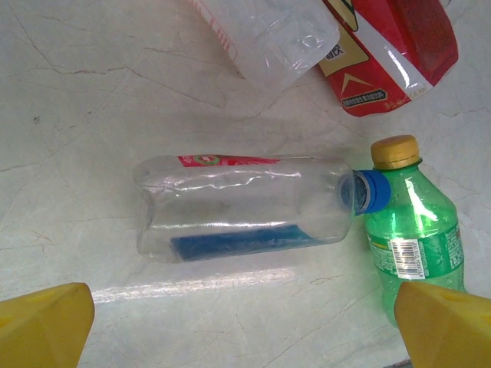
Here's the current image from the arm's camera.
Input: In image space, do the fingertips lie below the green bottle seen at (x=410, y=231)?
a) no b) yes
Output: b) yes
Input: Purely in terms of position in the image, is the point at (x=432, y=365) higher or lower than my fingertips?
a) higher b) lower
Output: b) lower
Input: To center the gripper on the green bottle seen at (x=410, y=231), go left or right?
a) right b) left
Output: a) right
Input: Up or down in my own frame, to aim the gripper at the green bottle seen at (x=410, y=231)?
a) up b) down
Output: b) down
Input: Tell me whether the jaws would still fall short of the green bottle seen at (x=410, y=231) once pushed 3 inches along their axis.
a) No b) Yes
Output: b) Yes
